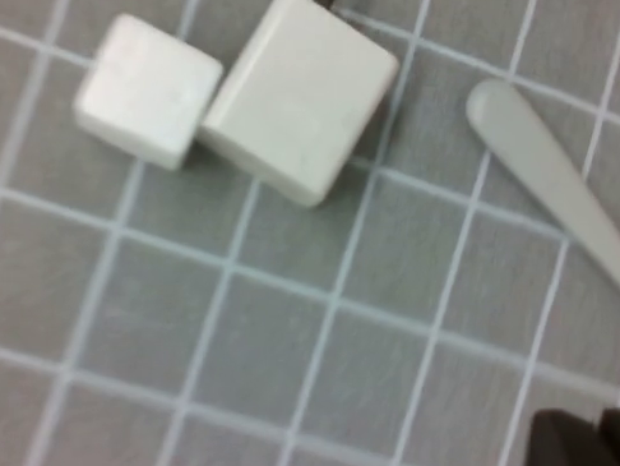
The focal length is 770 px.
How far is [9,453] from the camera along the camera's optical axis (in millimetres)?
243

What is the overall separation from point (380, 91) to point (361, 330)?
0.083m

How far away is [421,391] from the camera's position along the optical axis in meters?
0.279

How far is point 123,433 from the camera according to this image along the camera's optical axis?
252 mm

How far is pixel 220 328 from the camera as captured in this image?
0.262 m

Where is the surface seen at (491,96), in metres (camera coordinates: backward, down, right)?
(-0.285, -0.049, 0.066)

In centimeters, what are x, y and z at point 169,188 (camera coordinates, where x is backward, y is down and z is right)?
(-26.2, -1.5, -4.8)

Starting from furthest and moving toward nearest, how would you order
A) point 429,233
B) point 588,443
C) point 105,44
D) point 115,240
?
point 429,233 → point 115,240 → point 105,44 → point 588,443

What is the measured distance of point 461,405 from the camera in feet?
0.927

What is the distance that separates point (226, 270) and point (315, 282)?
0.032 m

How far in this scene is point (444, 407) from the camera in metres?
0.281

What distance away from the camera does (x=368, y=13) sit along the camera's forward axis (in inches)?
11.21

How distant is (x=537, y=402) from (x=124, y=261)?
0.523ft

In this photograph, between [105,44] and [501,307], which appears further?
[501,307]

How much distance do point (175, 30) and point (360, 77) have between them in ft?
0.220

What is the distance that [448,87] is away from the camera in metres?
0.290

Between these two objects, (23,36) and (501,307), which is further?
(501,307)

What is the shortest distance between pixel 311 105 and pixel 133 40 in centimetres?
5.8

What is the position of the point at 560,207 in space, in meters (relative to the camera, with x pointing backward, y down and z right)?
(-0.292, -0.009, 0.093)

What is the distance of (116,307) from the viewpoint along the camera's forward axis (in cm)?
25.5

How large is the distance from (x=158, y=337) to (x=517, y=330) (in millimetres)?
132

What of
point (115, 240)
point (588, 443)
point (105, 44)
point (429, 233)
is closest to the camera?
point (588, 443)
